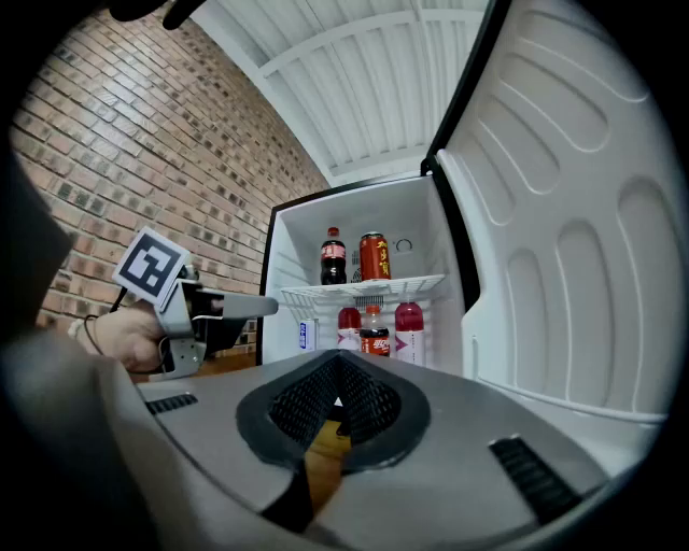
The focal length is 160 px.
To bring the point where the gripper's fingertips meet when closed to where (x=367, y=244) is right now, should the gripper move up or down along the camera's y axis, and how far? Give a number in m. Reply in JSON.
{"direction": "up", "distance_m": 0.114}

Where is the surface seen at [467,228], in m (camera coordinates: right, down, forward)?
(0.154, -0.055, 0.170)

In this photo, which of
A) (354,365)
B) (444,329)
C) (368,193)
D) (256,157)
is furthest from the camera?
(256,157)

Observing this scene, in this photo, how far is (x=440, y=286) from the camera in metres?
0.300

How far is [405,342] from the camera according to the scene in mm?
313

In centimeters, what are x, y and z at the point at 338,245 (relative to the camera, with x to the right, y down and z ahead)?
(-1.4, -6.4, 38.6)

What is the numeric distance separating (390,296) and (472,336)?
0.322 meters

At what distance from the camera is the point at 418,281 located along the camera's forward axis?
0.295 metres

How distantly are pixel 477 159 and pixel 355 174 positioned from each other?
213.7 cm

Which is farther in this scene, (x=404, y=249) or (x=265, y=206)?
(x=265, y=206)

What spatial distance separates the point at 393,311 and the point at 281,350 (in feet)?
1.011

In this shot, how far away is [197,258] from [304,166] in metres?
1.188

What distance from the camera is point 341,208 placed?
37.9 centimetres

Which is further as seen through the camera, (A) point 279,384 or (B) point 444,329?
(B) point 444,329

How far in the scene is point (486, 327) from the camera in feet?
0.420

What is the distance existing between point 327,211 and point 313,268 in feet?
0.681

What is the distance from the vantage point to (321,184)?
156.6cm

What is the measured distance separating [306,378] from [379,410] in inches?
1.61

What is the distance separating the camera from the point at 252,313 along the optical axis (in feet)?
0.558

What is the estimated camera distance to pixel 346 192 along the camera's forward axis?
338mm

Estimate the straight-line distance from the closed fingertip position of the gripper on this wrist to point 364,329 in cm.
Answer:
21.7

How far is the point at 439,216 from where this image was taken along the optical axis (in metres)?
0.265

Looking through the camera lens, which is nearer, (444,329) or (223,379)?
(223,379)

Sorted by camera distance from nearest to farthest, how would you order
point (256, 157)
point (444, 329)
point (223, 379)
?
point (223, 379)
point (444, 329)
point (256, 157)

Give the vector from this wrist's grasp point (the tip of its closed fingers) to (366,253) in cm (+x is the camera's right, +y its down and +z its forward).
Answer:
(5.5, -9.5, 24.1)

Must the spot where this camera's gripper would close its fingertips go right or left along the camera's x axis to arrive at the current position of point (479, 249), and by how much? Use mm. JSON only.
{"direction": "right", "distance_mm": 163}

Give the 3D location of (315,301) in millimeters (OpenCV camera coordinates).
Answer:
(-91, 94, 512)
